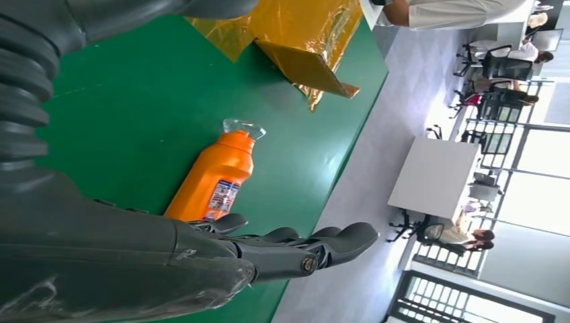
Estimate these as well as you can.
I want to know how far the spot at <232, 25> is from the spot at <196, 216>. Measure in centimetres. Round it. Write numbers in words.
twenty-two centimetres
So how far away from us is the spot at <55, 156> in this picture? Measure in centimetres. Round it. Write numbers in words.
twenty-three centimetres
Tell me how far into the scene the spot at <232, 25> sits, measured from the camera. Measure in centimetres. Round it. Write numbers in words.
thirty-three centimetres
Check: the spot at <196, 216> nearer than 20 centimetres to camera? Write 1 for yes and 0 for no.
0
